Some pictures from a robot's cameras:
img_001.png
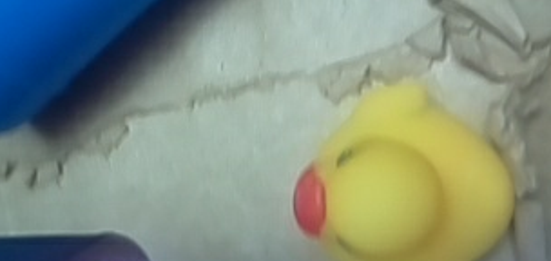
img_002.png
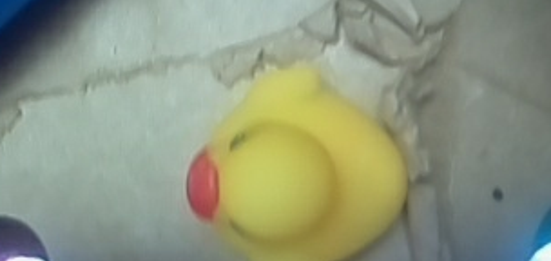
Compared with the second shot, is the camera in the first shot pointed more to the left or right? Left.
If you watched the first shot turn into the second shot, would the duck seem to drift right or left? Left.
